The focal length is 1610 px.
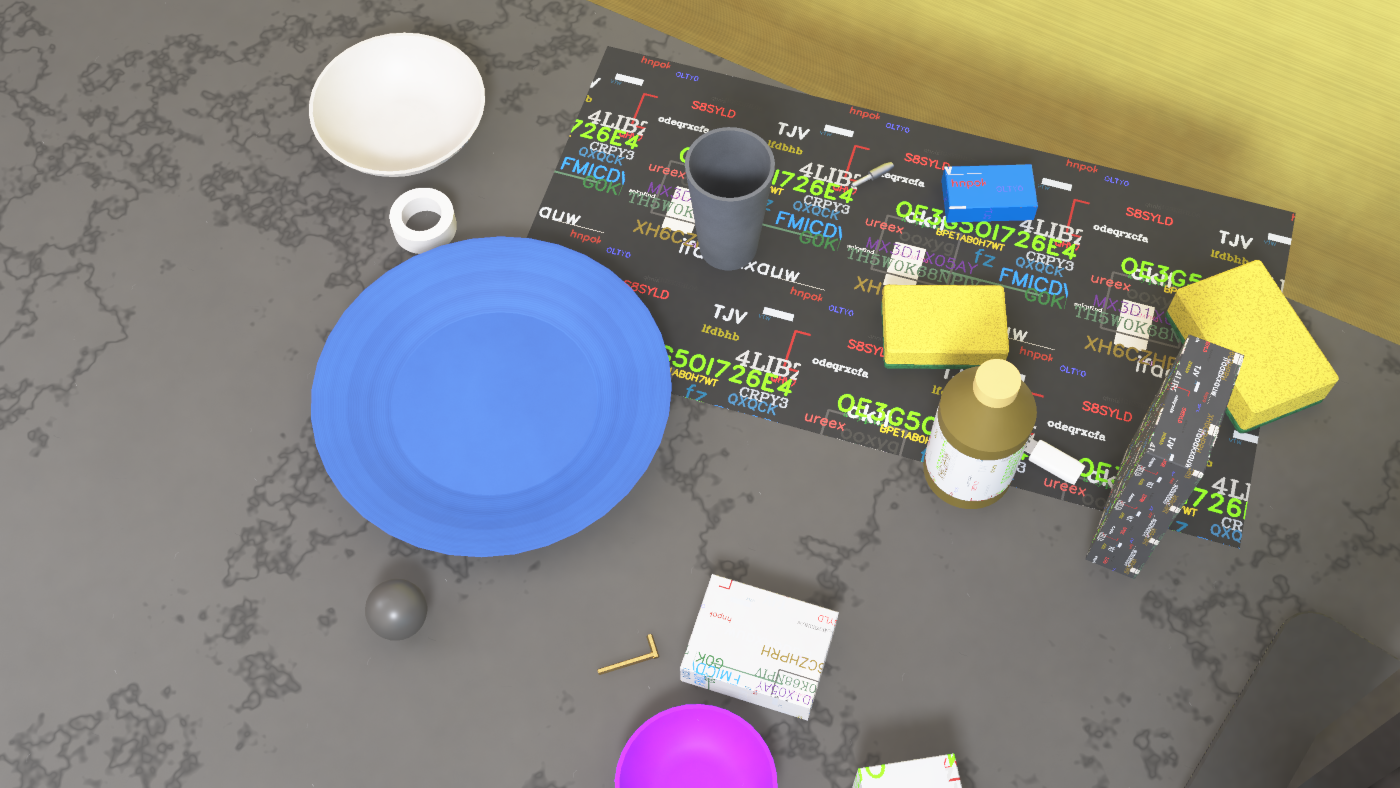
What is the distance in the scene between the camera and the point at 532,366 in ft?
4.033

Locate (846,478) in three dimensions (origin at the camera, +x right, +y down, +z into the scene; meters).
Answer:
(0.108, 0.062, 1.190)

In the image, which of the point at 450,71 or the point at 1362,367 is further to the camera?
the point at 450,71

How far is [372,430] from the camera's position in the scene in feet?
3.937

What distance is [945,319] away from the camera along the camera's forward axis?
1219mm

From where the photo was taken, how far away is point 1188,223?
129.0cm

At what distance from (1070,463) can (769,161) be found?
0.313m

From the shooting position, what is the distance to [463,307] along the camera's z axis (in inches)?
49.23

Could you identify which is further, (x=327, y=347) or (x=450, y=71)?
(x=450, y=71)

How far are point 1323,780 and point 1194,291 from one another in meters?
0.382

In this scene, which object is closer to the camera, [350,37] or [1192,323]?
[1192,323]

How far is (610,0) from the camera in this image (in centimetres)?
200.9

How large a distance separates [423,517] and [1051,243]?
0.536 m

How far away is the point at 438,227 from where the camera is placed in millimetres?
1270

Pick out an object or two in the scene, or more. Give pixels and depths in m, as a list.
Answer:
- plate [491, 396]: 1.218 m
- sponge [943, 326]: 1.216 m

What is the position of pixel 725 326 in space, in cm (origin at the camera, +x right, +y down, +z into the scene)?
(2.0, -5.2, 124.9)

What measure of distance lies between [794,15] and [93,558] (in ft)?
3.414

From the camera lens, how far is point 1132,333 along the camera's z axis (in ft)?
4.081
